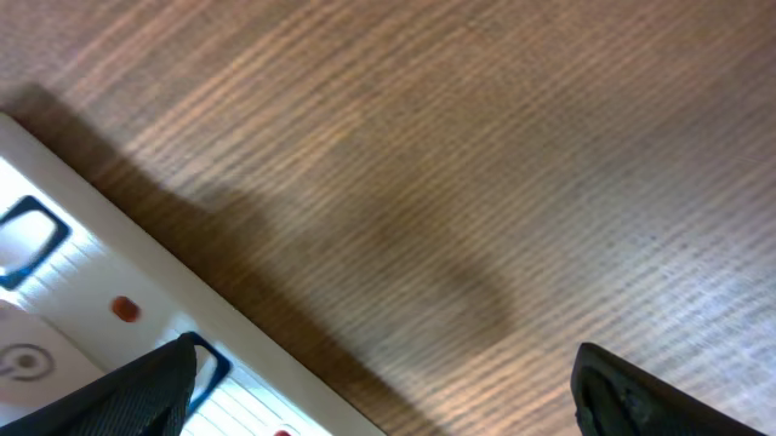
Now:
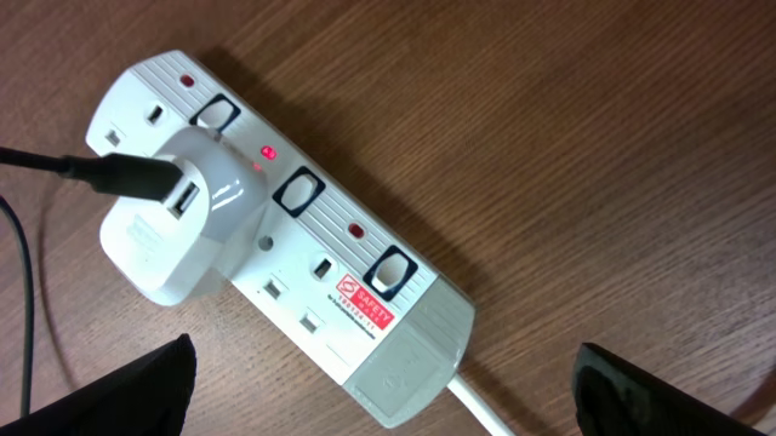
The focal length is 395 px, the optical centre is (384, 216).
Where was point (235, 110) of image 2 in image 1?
[59, 229]
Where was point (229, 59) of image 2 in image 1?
[58, 116]
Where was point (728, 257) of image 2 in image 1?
out of view
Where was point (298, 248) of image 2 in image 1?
out of view
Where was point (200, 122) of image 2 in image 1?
out of view
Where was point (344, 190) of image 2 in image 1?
[263, 355]
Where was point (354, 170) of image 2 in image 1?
[281, 309]
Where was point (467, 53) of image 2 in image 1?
[465, 131]
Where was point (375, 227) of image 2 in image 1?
[312, 432]
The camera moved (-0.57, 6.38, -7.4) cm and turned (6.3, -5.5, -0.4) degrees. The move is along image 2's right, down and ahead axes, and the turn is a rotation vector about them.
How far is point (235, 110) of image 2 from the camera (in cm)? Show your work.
Match in image 1: (59, 229)
Lens distortion: small
With the camera's turn undone = (59, 229) rotated by (-6.3, 5.5, 0.4) degrees = (115, 268)
Parallax in y = 268 - 110 = 158 px
Pixels from centre = 268 - 216 = 52 px
Depth = (focal length * move down - pixels from centre * move ahead) / parallax = (395 * 6.38 - 52 * (-7.4)) / 158 = (2520.1 - (-384.8)) / 158 = 2904.9 / 158 = 18.4 cm
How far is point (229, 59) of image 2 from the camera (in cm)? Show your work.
Match in image 1: (58, 116)
Lens distortion: small
With the camera's turn undone = (58, 116) rotated by (-6.3, 5.5, 0.4) degrees = (123, 164)
Parallax in x = 123 - 229 = -106 px
Pixels from centre = 123 - 384 = -261 px
Depth = (focal length * move right - pixels from centre * move ahead) / parallax = (395 * (-0.57) - (-261) * (-7.4)) / (-106) = (-225.15 - 1931.4) / (-106) = -2156.55 / (-106) = 20.3 cm
